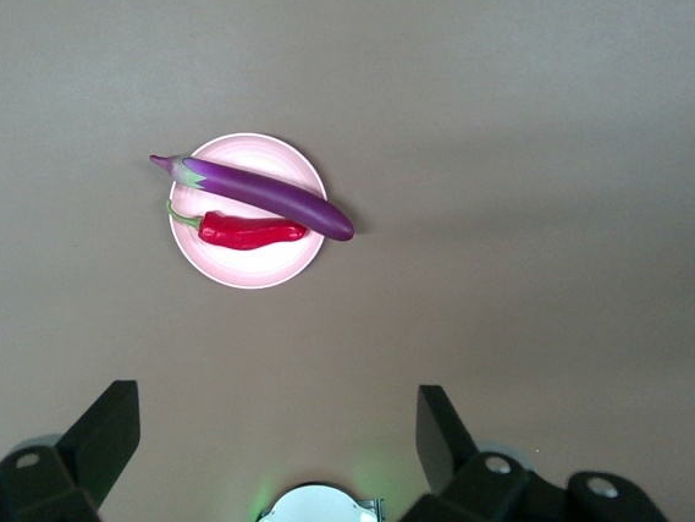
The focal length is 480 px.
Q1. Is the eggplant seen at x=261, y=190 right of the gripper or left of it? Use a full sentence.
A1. With the gripper as reference, the eggplant seen at x=261, y=190 sits to the left.

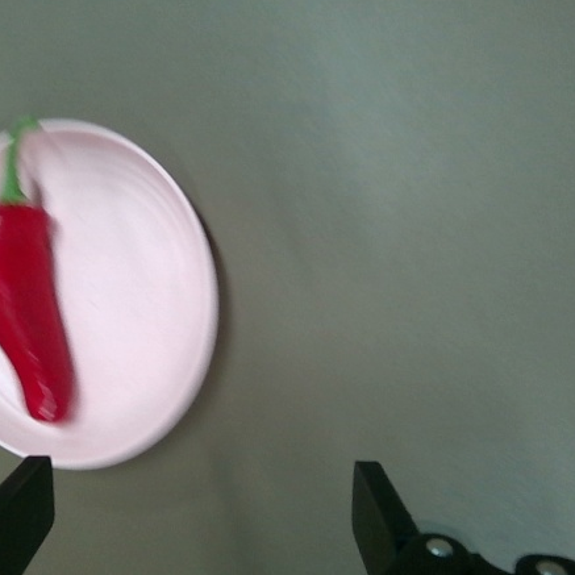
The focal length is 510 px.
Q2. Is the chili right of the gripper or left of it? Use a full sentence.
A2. With the gripper as reference, the chili sits to the left.

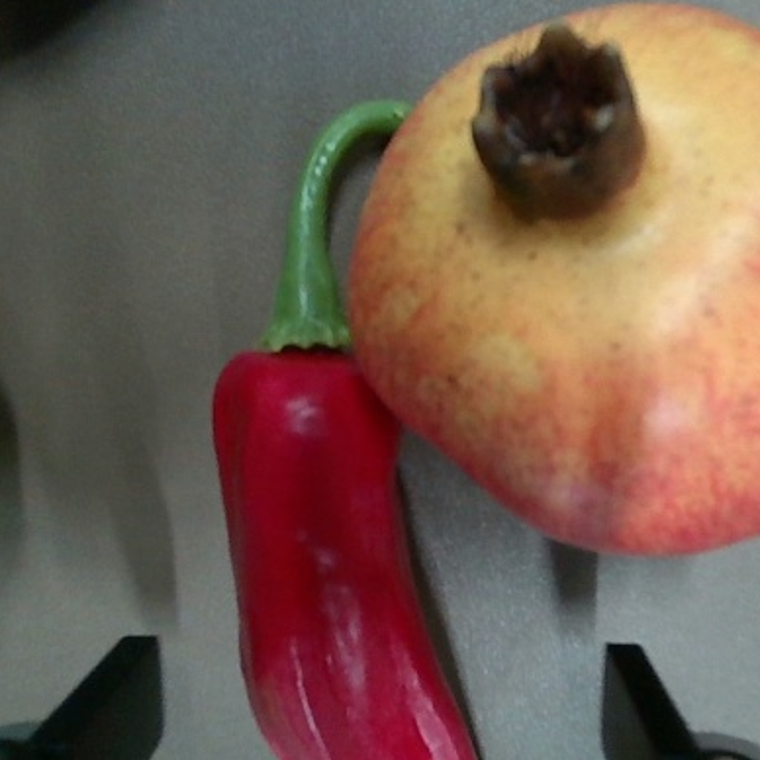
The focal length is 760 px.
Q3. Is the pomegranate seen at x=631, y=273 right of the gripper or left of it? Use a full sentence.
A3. With the gripper as reference, the pomegranate seen at x=631, y=273 sits to the right.

